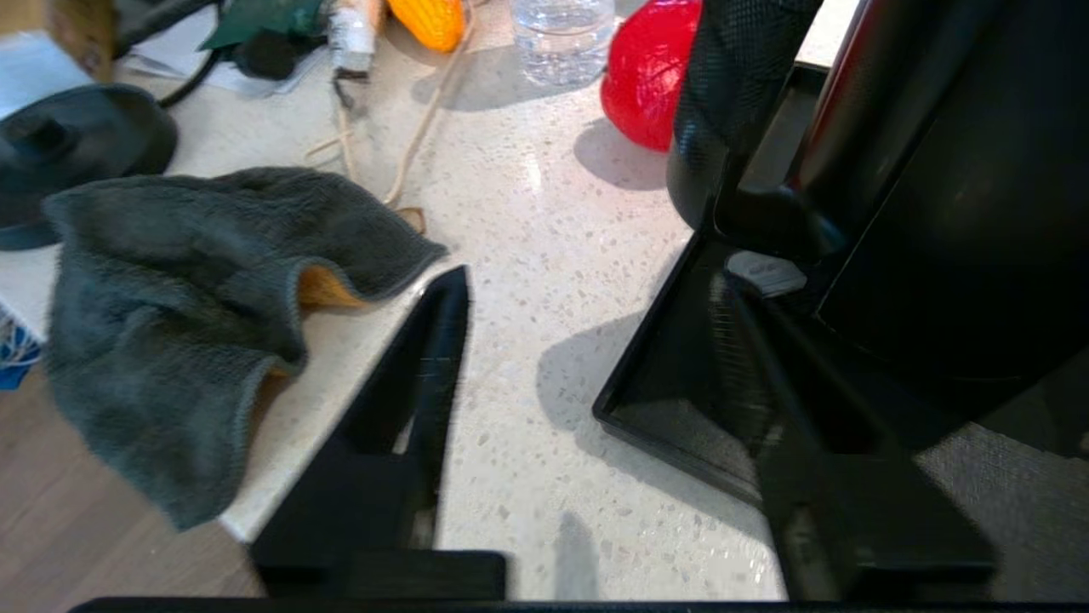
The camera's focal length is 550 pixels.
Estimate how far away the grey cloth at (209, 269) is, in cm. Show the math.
Physical span: about 16.1 cm
Endpoints: (74, 426), (297, 167)
Span in the image = sqrt((297 - 74)^2 + (426 - 167)^2) = 342 px
Depth = focal length * physical span / span in the image = 550 * 16.1 / 342 = 25.9 cm
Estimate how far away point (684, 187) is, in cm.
17.0
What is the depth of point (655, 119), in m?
0.27
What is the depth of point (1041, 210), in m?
0.15
